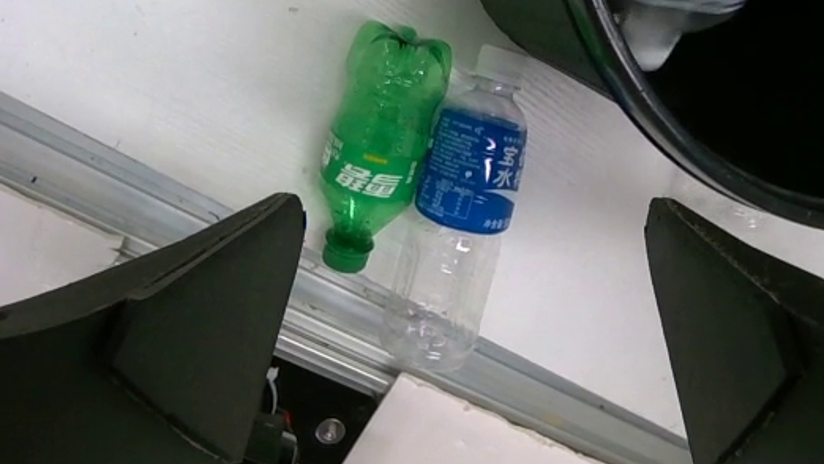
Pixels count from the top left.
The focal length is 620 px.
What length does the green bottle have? 0.161 m
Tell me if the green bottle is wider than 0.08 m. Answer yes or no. no
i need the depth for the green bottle 0.356 m
